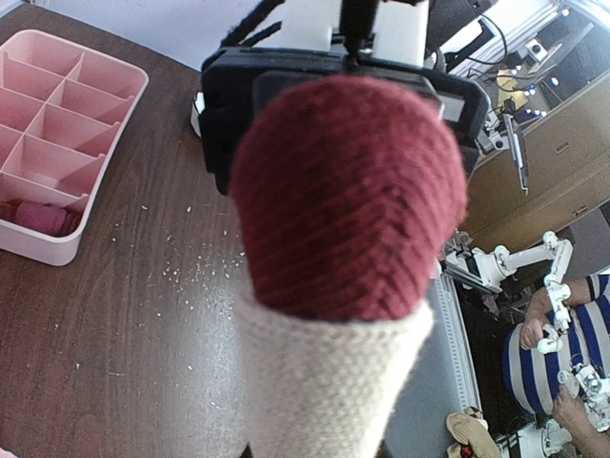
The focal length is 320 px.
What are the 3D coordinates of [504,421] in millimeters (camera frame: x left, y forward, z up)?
(-598, 770, -567)

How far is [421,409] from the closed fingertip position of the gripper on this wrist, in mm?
572

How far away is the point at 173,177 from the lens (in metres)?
0.451

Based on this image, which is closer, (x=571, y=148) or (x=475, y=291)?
(x=475, y=291)

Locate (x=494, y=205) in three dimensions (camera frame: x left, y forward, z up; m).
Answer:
(-1.579, 2.494, 0.292)

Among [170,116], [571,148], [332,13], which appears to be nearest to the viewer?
[332,13]

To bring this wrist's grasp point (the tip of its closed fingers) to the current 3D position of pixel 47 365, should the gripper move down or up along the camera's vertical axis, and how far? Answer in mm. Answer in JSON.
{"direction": "down", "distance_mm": 76}

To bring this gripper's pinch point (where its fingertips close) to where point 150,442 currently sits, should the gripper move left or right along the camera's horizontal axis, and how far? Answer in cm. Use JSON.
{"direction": "left", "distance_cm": 17.4}

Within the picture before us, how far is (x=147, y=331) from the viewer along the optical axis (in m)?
0.326

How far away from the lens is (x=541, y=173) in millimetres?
2206

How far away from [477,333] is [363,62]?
1003 millimetres

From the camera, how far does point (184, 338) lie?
352 mm

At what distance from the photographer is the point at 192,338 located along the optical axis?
358 mm

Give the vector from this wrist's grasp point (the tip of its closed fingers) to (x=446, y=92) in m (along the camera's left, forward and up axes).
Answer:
(-0.045, 0.004, 0.104)

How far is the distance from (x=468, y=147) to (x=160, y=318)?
359mm

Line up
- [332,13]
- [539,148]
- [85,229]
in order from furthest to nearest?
1. [539,148]
2. [85,229]
3. [332,13]

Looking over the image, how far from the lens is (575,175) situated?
199.7cm

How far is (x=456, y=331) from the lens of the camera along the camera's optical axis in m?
0.770

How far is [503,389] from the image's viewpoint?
2.826 ft

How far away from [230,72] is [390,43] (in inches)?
2.41

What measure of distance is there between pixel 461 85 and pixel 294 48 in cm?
6.3

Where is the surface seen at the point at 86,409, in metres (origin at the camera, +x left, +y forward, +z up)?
(0.231, 0.239, -0.173)

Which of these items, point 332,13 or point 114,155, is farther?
point 114,155

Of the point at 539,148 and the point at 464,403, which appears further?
the point at 539,148

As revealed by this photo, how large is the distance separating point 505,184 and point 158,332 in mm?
2840

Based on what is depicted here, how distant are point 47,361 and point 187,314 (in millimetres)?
182

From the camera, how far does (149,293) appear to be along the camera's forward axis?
35.0cm
